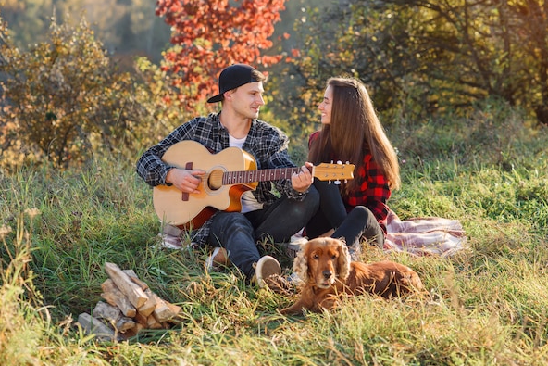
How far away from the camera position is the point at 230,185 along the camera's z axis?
4.32 m

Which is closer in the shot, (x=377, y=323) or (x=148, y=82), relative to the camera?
(x=377, y=323)

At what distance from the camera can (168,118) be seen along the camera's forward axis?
8.51m

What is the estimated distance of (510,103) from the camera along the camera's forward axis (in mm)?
8973

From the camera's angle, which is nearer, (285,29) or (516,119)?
(516,119)

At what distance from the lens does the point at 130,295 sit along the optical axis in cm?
335

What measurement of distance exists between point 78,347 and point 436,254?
7.24 ft

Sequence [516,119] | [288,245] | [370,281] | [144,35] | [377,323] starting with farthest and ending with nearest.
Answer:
[144,35] > [516,119] > [288,245] > [370,281] > [377,323]

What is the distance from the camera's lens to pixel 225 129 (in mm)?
4629

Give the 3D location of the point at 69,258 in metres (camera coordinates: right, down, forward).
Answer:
(-1.18, 0.44, 4.09)

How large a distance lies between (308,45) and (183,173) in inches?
215

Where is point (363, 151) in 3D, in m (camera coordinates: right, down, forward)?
(0.59, -0.21, 4.65)

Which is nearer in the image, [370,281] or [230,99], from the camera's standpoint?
[370,281]

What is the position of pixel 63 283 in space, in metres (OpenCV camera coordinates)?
(-1.13, 0.54, 3.80)

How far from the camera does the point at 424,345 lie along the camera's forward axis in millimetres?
2885

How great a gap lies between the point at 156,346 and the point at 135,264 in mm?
1097

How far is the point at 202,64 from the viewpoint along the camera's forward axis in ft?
27.4

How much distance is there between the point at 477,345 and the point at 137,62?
7424 millimetres

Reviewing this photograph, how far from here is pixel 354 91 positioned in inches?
184

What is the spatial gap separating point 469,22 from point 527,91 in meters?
1.14

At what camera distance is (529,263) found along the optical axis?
3974 millimetres

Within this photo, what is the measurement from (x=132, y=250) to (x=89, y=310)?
76 cm

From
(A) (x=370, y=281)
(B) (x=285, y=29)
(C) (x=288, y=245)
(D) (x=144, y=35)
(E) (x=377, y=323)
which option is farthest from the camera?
(D) (x=144, y=35)
